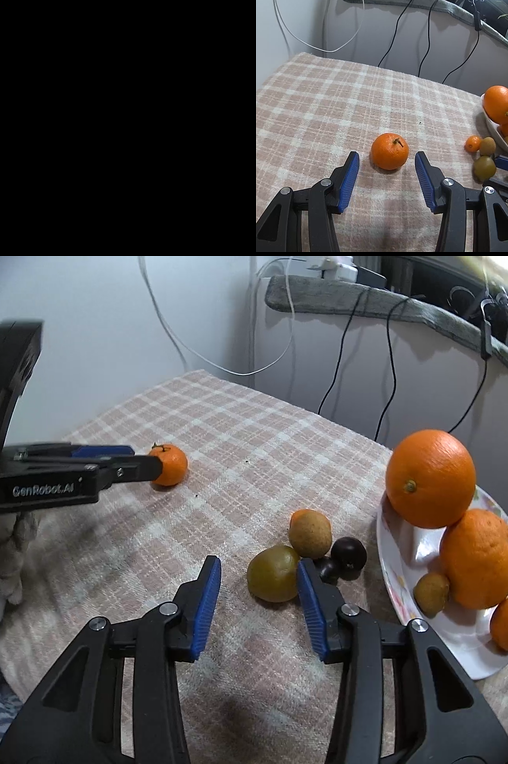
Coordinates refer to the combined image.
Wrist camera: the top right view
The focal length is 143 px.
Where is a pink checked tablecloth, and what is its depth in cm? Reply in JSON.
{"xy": [320, 108], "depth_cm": 17.2}
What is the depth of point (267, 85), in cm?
17.0
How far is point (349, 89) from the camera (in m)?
0.209
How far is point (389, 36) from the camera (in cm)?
38.9
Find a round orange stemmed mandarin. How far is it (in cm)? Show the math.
Location: (390, 154)
Opposite edges: (371, 146), (408, 156)
Size in pixels = sqrt((408 - 371)^2 + (156 - 146)^2) = 38 px
Actual size ≈ 3.6 cm
Depth = focal length * actual size / size in pixels = 143 * 3.6 / 38 = 13.5 cm
